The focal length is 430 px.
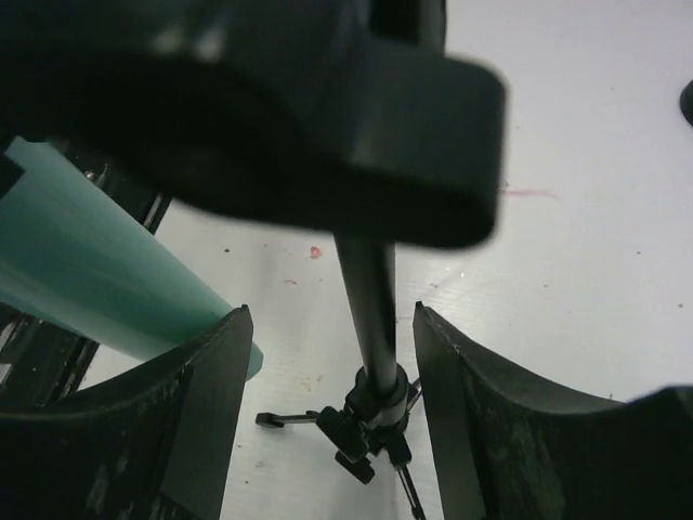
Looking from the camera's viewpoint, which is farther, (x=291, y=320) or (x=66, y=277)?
(x=291, y=320)

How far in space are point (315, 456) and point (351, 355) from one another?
0.076 m

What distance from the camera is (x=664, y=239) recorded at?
14.00 inches

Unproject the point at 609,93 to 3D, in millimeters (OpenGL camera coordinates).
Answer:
(275, 179, -446)

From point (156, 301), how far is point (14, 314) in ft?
1.151

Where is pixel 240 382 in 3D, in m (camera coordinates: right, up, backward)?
(-0.033, -0.036, -0.128)

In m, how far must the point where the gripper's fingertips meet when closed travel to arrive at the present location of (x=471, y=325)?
0.213

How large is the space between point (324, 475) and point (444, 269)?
0.184 metres

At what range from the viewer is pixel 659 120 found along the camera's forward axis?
42.1 cm

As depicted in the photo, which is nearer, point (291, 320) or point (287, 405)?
point (287, 405)

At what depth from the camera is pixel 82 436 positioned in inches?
2.10

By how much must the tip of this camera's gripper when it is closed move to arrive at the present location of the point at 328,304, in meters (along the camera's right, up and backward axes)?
(-0.011, -0.016, -0.204)

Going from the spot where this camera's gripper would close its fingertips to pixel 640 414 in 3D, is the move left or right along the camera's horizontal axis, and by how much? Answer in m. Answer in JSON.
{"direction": "right", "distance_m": 0.032}

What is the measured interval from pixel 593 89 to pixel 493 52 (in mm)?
119

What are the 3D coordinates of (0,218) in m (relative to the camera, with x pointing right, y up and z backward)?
(-0.067, 0.009, -0.081)

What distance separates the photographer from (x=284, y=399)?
12.52 inches

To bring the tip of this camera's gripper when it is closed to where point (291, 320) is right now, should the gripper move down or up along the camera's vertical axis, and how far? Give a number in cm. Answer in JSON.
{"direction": "down", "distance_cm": 2.8}

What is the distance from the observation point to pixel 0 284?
91 mm

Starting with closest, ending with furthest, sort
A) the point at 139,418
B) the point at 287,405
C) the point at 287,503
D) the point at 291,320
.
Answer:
1. the point at 139,418
2. the point at 287,503
3. the point at 287,405
4. the point at 291,320

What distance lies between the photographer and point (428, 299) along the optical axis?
1.140ft

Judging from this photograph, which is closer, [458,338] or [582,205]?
[458,338]

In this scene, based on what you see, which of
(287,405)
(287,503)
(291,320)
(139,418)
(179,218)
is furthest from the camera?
(179,218)

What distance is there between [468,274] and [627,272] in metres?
0.128

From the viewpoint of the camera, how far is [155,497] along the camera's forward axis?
73 mm

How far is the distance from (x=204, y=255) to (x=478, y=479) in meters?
0.353

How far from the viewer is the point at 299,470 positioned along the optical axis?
0.293 m

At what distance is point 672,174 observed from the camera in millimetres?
388
